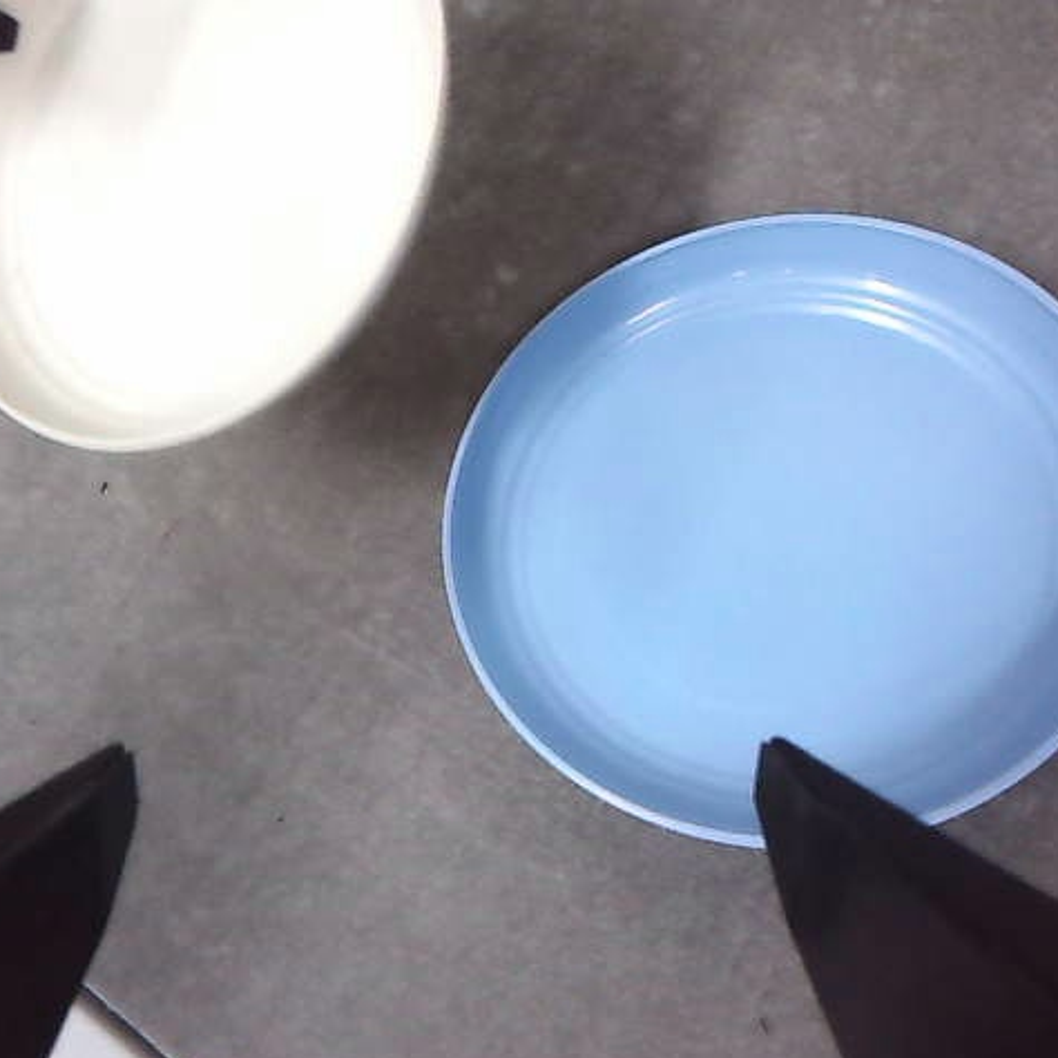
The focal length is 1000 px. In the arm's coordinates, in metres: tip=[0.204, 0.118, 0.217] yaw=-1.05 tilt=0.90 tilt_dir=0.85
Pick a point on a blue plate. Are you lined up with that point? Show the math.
Blue plate: at (802, 481)
Spot straight below the gripper: (708, 928)
Error right in the picture ~ 0.045 m
Error up in the picture ~ 0.130 m
Picture right, in the arm's axes = (cos(yaw), sin(yaw)) = (cos(-1.05), sin(-1.05)) = (0.498, -0.867)
Picture up, in the arm's axes = (-sin(yaw), cos(yaw)) = (0.867, 0.498)
Move = error right * picture right + error up * picture up = 0.045 * (0.498, -0.867) + 0.130 * (0.867, 0.498) = (0.135, 0.026) m
Goal = tip + move = (0.204, 0.118) + (0.135, 0.026) = (0.339, 0.144) m
Length of the move = sqrt(0.135**2 + 0.026**2) = 0.137 m
Lined up (within 0.02 m)? 0.137 >= 0.02, so no
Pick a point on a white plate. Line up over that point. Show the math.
White plate: at (172, 190)
Spot straight below the gripper: (708, 928)
Error right in the picture ~ -0.123 m
Error up in the picture ~ 0.209 m
Picture right, in the arm's axes = (cos(yaw), sin(yaw)) = (cos(-1.05), sin(-1.05)) = (0.498, -0.867)
Picture up, in the arm's axes = (-sin(yaw), cos(yaw)) = (0.867, 0.498)
Move = error right * picture right + error up * picture up = -0.123 * (0.498, -0.867) + 0.209 * (0.867, 0.498) = (0.120, 0.211) m
Goal = tip + move = (0.204, 0.118) + (0.120, 0.211) = (0.324, 0.329) m
Length of the move = sqrt(0.120**2 + 0.211**2) = 0.243 m
Lined up already (within 0.02 m)? 0.243 >= 0.02, so no
